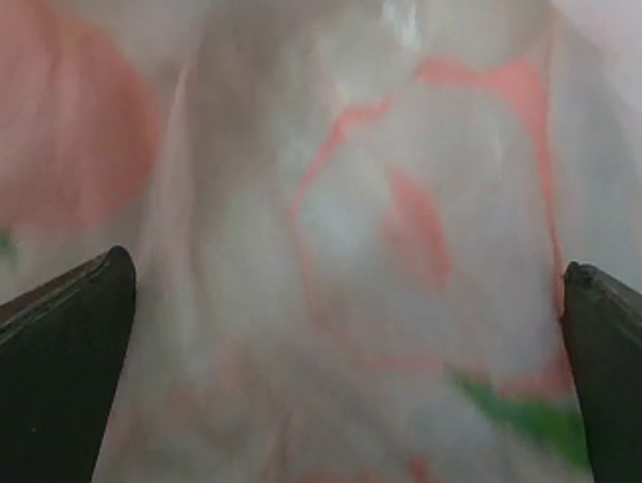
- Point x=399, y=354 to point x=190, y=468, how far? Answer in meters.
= 0.042
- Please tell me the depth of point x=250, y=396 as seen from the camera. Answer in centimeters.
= 14.5
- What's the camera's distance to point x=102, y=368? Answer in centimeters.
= 13.9
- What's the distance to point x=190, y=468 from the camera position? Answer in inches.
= 5.6
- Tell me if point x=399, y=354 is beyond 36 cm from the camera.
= No.
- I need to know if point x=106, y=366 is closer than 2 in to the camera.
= No.
